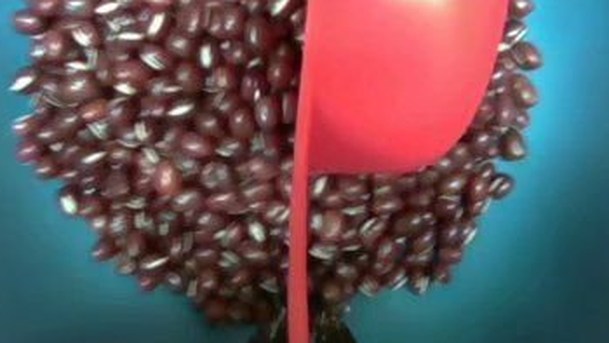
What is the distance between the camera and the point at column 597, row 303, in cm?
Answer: approx. 11.4 centimeters
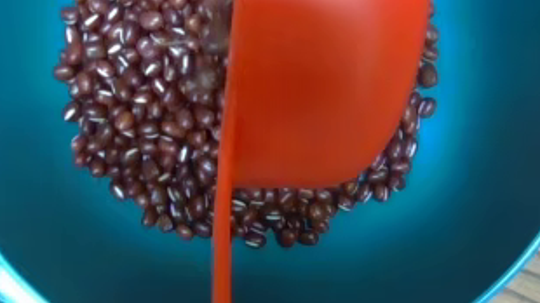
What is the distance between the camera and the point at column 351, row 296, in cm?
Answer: approx. 16.5 centimeters
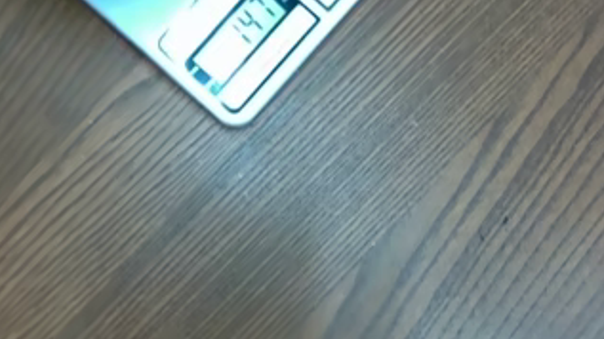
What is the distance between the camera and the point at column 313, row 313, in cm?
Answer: approx. 33.1 centimeters
